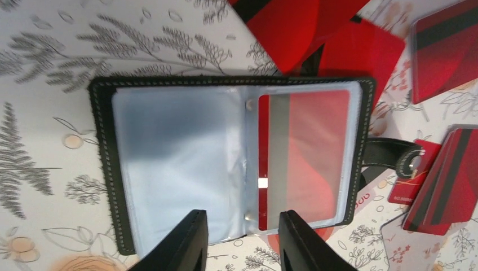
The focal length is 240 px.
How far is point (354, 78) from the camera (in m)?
0.14
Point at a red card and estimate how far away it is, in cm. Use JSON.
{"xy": [407, 186], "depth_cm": 19.3}
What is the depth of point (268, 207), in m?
0.15
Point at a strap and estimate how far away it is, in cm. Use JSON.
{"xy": [392, 153], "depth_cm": 15.8}
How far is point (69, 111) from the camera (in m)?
0.12
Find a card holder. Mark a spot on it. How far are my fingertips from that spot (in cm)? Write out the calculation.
Where the fingertips would meet: at (244, 223), depth ≈ 9.5 cm
Card holder: at (178, 122), depth ≈ 12.5 cm
Forward = object depth − fingertip depth = 12.5 − 9.5 = 3.0 cm
Right of the fingertips ≈ -3.3 cm
Down from the fingertips ≈ -4.1 cm
Straight-line distance = √(forward² + right² + down²) = √(3.0² + (-3.3)² + (-4.1)²) = 6.1 cm
